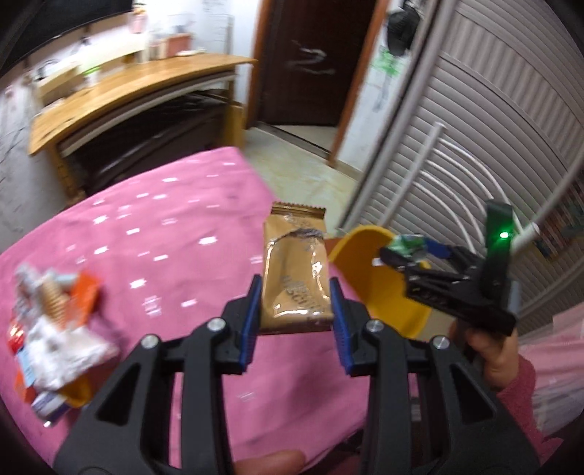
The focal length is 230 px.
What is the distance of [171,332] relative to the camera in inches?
6.28

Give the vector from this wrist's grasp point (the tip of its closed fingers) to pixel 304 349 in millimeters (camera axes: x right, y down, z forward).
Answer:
(9, 68, 45)

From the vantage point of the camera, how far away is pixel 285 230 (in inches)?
5.36

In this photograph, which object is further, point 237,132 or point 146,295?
point 237,132

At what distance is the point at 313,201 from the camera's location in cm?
139.4

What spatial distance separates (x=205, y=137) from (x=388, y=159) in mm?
944

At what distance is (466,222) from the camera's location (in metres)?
0.680

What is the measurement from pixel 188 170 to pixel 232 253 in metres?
0.149

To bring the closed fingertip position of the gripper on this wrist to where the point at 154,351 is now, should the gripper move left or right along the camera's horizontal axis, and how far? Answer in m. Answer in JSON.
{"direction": "left", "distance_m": 0.047}

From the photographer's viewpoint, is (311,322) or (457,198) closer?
(311,322)

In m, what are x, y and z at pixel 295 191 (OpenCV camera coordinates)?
(0.003, -0.249, 1.423)

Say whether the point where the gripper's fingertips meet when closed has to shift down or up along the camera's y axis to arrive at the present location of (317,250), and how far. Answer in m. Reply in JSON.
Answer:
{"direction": "up", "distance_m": 0.024}

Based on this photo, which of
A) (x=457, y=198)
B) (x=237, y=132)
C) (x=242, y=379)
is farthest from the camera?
(x=237, y=132)

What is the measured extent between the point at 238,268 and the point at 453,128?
0.799 metres

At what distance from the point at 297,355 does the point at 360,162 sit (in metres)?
1.551

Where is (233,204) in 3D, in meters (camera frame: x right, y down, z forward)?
(-0.073, -0.031, 0.260)

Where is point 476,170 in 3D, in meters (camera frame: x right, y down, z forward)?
(0.659, -0.218, 0.598)

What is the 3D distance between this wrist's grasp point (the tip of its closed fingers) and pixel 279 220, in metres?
0.044

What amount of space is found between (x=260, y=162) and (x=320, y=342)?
59.50 inches

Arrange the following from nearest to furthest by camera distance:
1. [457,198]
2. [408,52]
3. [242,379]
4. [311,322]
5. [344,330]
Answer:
[344,330], [311,322], [242,379], [457,198], [408,52]

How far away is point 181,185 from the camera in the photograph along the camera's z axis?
0.264 metres

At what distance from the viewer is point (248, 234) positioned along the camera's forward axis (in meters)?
0.240

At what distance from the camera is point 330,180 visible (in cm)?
156.1

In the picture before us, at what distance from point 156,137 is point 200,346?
40.59 inches

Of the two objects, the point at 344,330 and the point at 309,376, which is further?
the point at 309,376

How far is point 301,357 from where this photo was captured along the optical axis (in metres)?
0.170

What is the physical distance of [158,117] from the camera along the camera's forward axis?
87.5 centimetres
